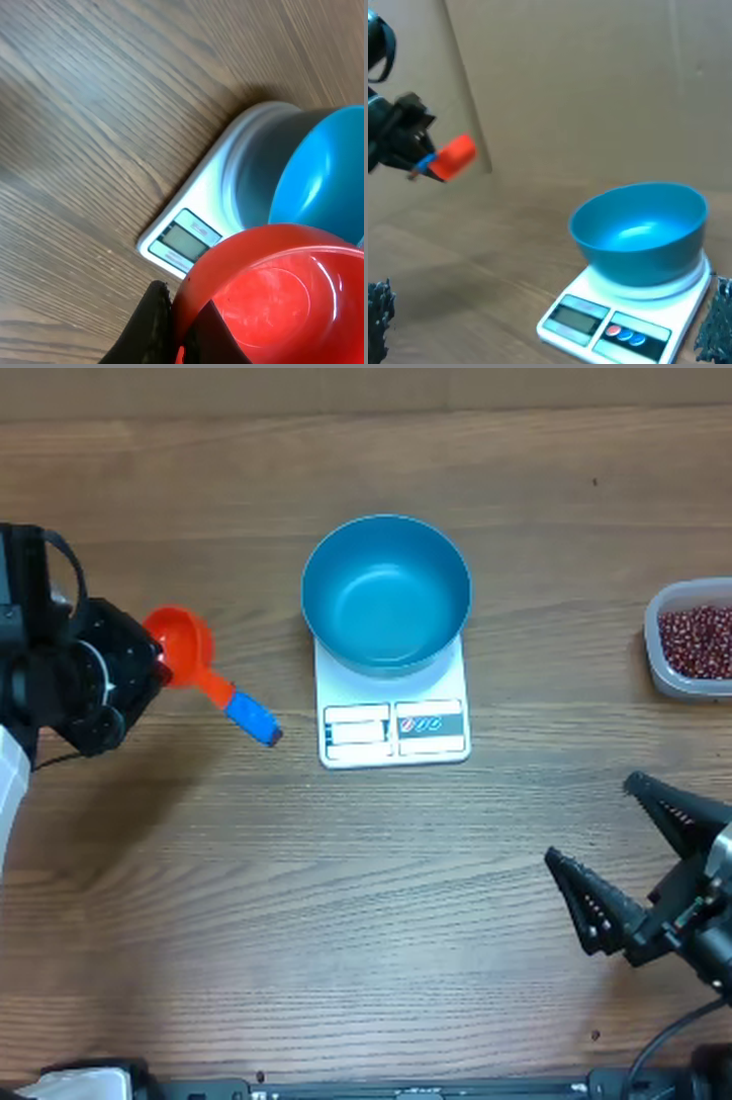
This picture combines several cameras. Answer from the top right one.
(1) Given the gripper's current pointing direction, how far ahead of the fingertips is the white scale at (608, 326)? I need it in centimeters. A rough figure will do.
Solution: ~19 cm
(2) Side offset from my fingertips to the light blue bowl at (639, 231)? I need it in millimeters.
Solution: 121 mm to the right
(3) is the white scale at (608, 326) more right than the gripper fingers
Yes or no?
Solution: yes
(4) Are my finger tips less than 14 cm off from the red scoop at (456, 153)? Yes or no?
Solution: no
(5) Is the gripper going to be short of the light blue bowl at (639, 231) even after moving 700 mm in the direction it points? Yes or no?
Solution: no
